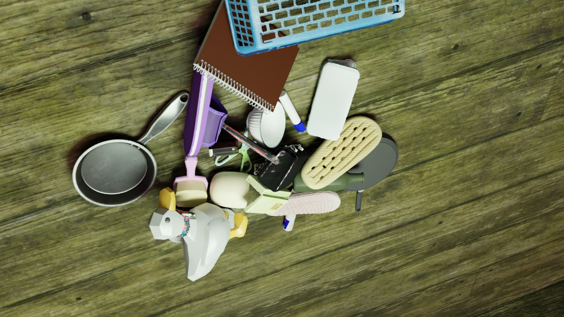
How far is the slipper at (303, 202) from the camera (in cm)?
124.8
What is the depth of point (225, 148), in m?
0.973
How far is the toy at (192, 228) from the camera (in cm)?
103.8
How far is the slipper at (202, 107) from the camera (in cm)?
90.8
